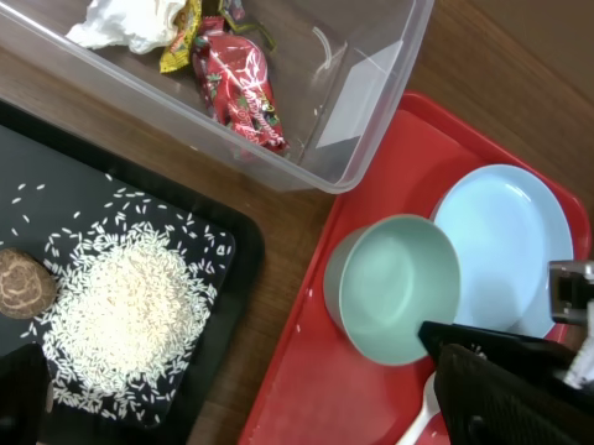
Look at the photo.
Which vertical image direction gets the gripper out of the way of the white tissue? Down
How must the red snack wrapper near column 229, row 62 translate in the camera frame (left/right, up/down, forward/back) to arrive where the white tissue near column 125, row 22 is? Left: 7.4 cm, then up: 2.4 cm, then back: 1.3 cm
